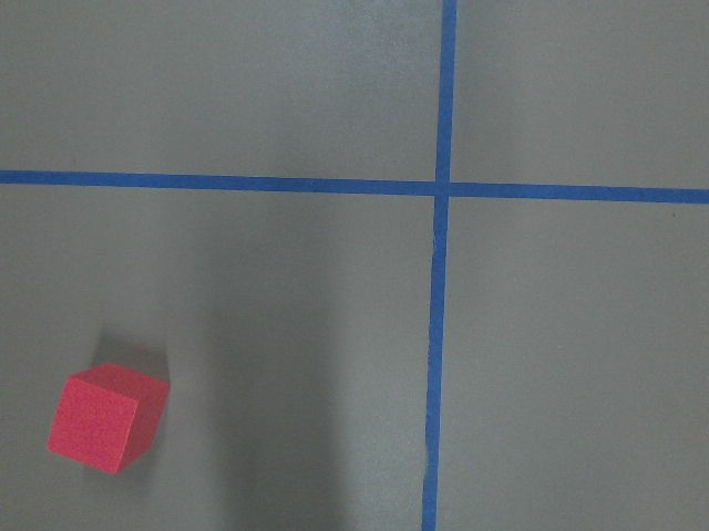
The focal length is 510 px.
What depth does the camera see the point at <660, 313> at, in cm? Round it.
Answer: The camera is 36cm from the point at <660, 313>.
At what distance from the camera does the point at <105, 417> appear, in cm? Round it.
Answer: It's roughly 32cm from the lens.
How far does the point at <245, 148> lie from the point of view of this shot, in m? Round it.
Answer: Its depth is about 0.37m.
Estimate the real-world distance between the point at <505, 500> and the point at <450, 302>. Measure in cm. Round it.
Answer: roughly 15cm
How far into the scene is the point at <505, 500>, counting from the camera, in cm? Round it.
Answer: Depth: 36cm.
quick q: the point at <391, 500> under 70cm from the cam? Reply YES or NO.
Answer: YES
